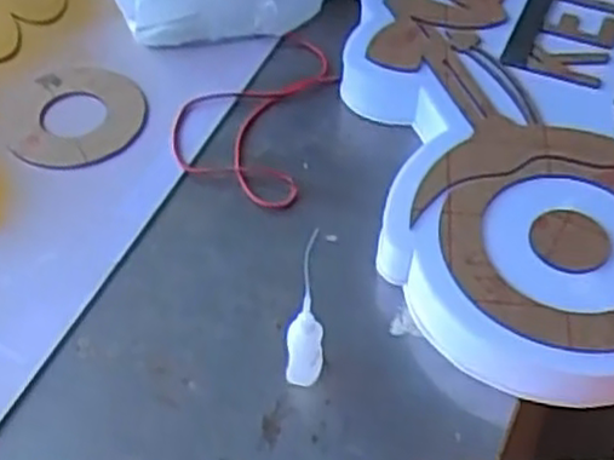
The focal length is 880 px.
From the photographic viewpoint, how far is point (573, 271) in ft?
2.615

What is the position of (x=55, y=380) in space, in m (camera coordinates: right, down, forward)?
(-0.225, 0.135, 0.783)

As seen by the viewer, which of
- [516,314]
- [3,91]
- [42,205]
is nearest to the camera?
[516,314]

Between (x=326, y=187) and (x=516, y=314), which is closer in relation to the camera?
(x=516, y=314)

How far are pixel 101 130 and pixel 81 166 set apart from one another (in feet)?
0.177

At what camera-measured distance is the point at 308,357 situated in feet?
2.522

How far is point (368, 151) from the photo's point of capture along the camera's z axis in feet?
3.262

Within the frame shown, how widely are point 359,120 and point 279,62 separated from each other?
14.1cm

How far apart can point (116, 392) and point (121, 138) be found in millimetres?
310

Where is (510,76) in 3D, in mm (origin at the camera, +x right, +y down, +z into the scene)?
(225, -169, 970)

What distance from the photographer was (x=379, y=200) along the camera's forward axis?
3.087 ft

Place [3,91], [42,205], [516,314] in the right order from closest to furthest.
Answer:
[516,314] < [42,205] < [3,91]

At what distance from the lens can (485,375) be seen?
0.780 m

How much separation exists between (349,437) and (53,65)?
0.574m

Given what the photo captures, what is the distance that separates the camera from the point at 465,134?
0.900 m

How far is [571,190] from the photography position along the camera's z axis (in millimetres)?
862

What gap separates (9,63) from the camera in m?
1.039

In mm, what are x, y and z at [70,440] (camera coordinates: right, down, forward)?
(-199, 177, 740)

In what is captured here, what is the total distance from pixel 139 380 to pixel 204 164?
262 millimetres

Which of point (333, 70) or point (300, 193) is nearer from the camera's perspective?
point (300, 193)

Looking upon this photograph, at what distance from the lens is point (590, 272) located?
2.605ft

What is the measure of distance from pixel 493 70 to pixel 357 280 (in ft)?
0.971

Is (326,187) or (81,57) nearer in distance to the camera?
(326,187)
